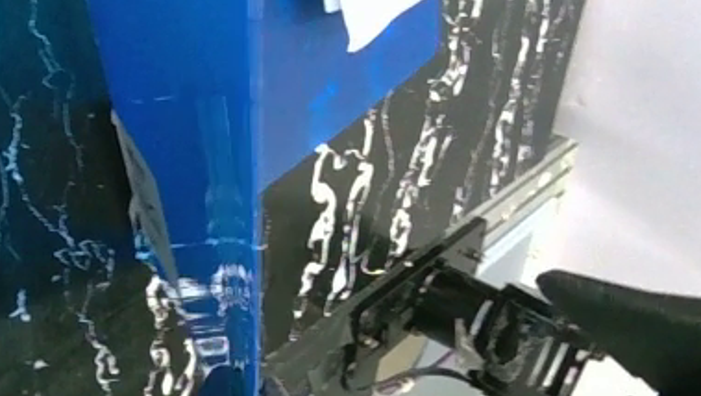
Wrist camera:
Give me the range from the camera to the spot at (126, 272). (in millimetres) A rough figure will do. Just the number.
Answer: 372
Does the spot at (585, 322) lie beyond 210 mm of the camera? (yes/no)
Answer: yes
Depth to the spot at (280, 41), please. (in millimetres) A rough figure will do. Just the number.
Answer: 408
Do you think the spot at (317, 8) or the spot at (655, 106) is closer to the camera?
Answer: spot at (317, 8)
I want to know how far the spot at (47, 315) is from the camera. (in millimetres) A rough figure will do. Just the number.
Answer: 338
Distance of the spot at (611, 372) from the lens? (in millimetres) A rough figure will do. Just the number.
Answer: 597
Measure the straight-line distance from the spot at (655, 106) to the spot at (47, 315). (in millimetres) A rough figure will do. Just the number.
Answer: 654
